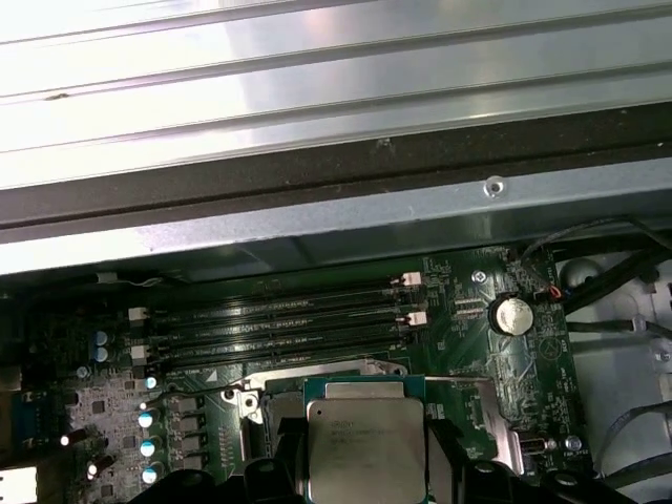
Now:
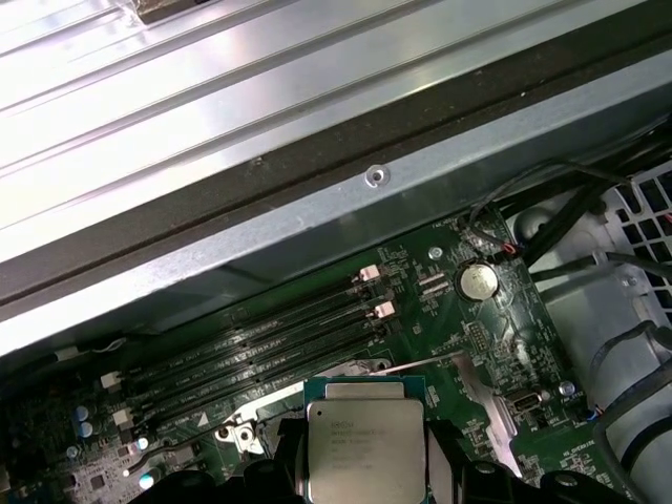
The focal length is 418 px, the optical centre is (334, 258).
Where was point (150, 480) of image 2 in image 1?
[149, 419]
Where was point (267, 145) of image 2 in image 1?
[338, 129]
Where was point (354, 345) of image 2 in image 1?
[376, 345]
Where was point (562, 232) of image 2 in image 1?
[608, 290]
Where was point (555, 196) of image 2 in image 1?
[610, 253]
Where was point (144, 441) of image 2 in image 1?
[152, 381]
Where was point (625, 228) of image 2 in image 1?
[670, 302]
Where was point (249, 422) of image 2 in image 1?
[256, 391]
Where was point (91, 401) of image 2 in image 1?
[112, 329]
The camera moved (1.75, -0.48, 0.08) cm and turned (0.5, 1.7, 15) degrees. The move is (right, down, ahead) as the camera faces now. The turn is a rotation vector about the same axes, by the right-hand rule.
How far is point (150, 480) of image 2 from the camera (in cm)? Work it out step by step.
Match in image 1: (149, 419)
Lens distortion: small
With the camera's turn undone = (149, 419) rotated by (-0.5, -1.7, -15) degrees = (183, 470)
Shift in x = 183 - 150 = 33 px
Pixels from centre = 183 - 334 = -151 px
Depth = (focal length × move right - pixels from centre × move ahead) / shift = (418 × 1.75 - (-151) × 0.08) / 33 = (731.5 - (-12.08)) / 33 = 743.58 / 33 = 22.5 cm
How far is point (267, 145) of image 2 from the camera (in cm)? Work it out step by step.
Match in image 1: (338, 129)
Lens distortion: small
With the camera's turn undone = (338, 129) rotated by (-0.5, -1.7, -15) degrees = (293, 138)
Shift in x = 293 - 267 = 26 px
Pixels from centre = 293 - 334 = -41 px
Depth = (focal length × move right - pixels from centre × move ahead) / shift = (418 × 1.75 - (-41) × 0.08) / 26 = (731.5 - (-3.28)) / 26 = 734.78 / 26 = 28.3 cm
